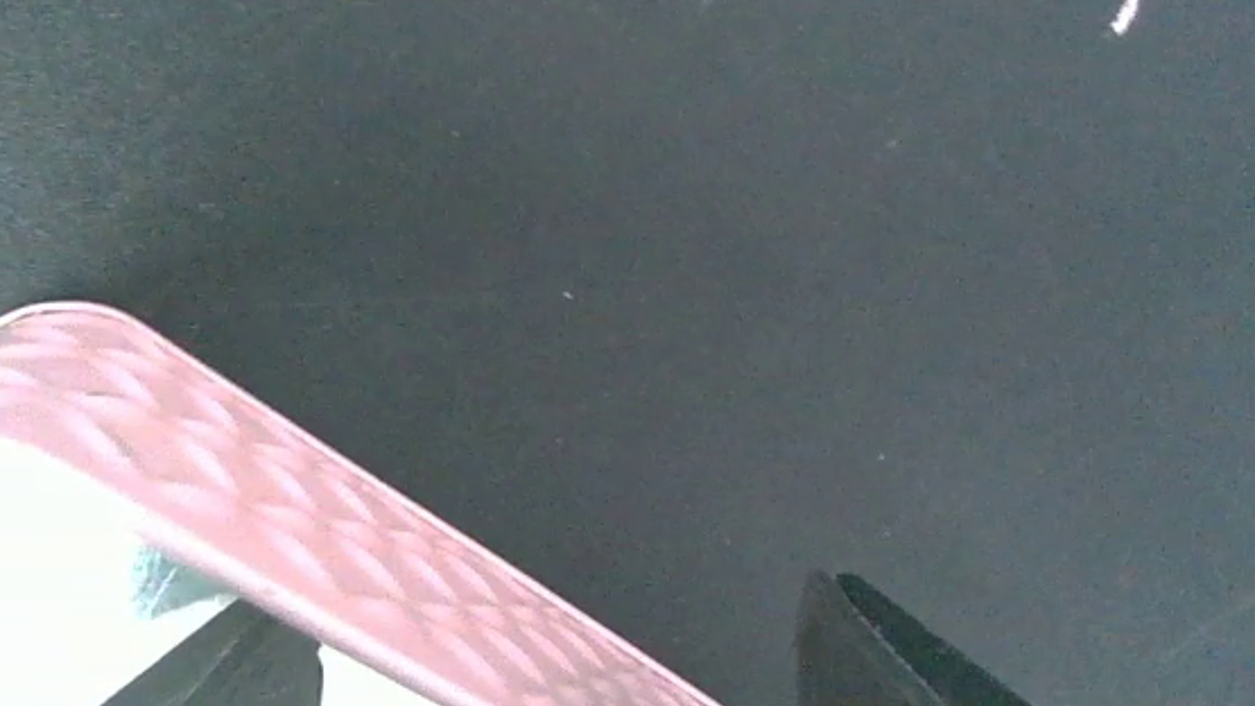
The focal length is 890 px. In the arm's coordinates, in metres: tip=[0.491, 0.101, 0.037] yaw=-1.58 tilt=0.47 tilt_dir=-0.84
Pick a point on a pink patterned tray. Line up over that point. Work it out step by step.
Pink patterned tray: pixel (75, 385)
Where the gripper would land: (556, 623)
Offset right in the image ≈ -0.044 m
Offset up in the image ≈ 0.030 m
Image right, in the arm's axes = (cos(yaw), sin(yaw)) = (cos(-1.58), sin(-1.58)) = (-0.009, -1.000)
Image up, in the arm's axes = (-sin(yaw), cos(yaw)) = (1.000, -0.009)
Move = offset right × image right + offset up × image up = -0.044 × (-0.009, -1.000) + 0.030 × (1.000, -0.009) = (0.030, 0.044) m
New position = tip + move = (0.491, 0.101) + (0.030, 0.044) = (0.521, 0.145) m
Distance to move = √(0.030² + 0.044²) = 0.053 m
Already lined up (within 0.02 m)? 0.053 ≥ 0.02, so no
